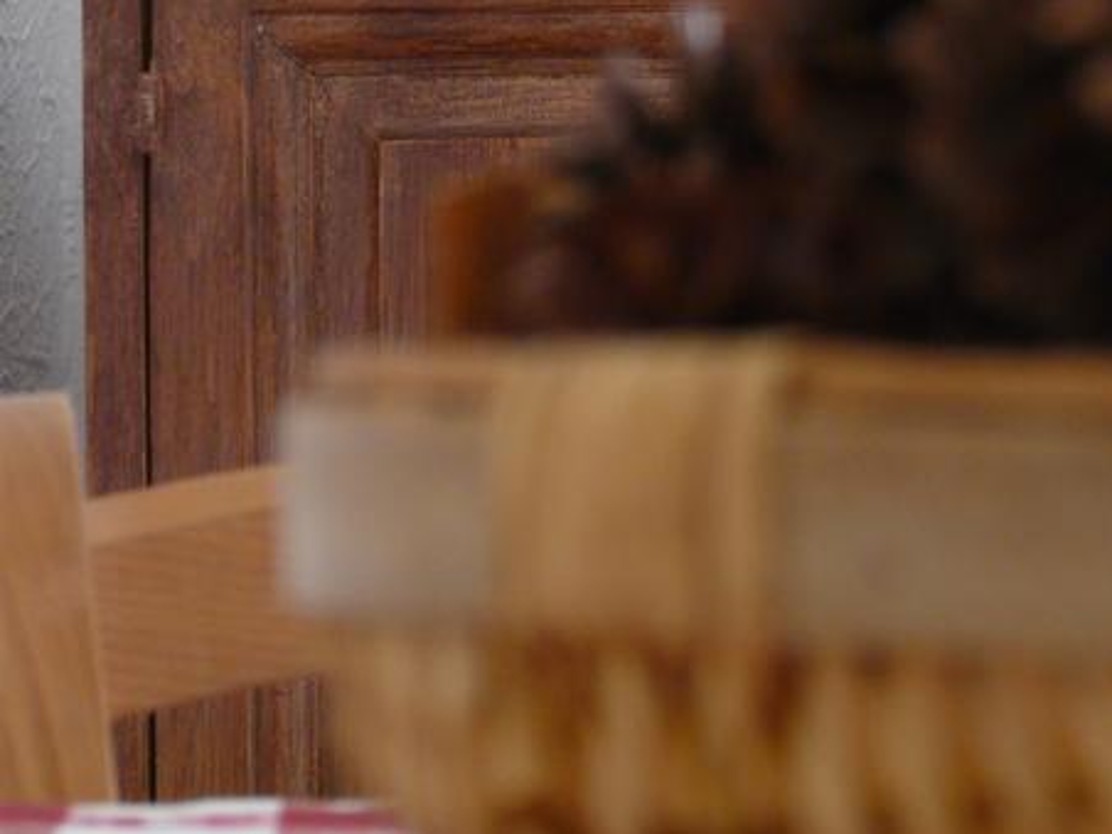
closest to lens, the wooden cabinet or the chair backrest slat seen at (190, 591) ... the chair backrest slat
